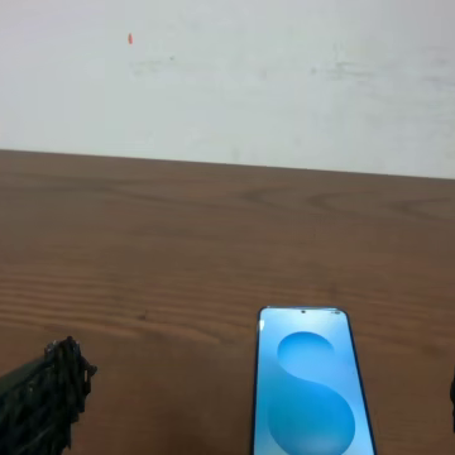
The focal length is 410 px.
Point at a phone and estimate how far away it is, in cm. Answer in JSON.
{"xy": [310, 410], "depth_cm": 26.5}
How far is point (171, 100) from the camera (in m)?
0.566
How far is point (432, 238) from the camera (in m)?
0.470
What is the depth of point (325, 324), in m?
0.332
